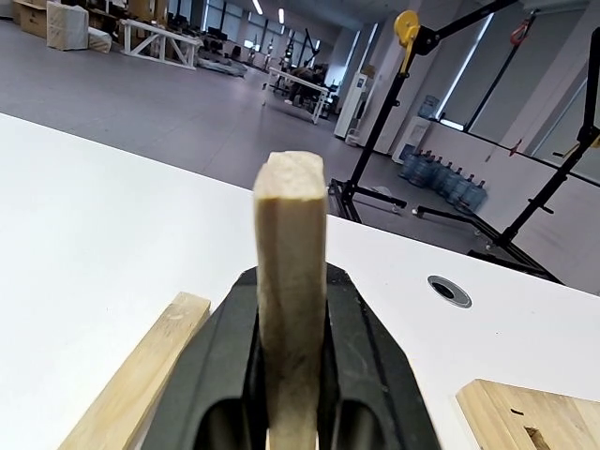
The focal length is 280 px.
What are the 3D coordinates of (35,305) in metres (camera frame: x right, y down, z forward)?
(-0.169, 0.038, 0.181)

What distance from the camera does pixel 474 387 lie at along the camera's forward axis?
0.214m

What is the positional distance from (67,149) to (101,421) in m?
0.356

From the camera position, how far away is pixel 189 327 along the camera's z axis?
0.189 meters

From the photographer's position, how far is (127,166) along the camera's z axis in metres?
0.368

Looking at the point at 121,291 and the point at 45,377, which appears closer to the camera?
the point at 45,377

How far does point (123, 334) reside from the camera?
18.4 cm

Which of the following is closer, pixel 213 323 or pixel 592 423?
pixel 213 323

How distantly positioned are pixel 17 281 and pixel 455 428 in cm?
32.1

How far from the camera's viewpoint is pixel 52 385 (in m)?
0.148

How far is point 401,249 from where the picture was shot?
432 millimetres

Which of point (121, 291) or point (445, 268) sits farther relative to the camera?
point (445, 268)

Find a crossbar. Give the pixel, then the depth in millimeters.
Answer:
(291, 243), 53 millimeters

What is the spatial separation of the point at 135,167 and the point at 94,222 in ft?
0.453

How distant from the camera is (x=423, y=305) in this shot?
1.075 ft

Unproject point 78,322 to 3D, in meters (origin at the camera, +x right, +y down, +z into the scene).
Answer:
(-0.141, 0.049, 0.181)

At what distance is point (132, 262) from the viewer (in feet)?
0.781

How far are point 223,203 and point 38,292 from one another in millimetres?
214
